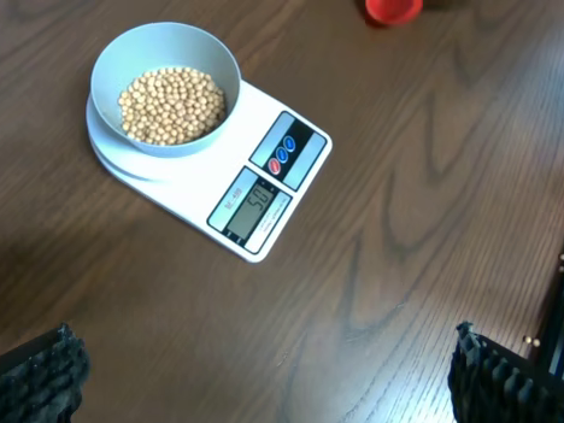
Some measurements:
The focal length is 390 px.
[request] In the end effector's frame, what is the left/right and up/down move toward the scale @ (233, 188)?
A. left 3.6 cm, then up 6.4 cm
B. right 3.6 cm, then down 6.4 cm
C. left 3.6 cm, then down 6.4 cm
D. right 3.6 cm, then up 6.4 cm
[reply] C.
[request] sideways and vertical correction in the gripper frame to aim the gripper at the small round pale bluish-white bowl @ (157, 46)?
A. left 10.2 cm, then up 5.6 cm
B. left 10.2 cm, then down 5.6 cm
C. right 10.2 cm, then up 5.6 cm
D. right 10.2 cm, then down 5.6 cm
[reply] A.
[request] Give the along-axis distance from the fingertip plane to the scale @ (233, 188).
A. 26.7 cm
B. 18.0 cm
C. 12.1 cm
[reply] A.
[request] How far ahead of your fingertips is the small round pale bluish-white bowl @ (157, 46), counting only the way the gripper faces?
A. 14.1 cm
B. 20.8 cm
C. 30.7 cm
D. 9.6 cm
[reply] C.
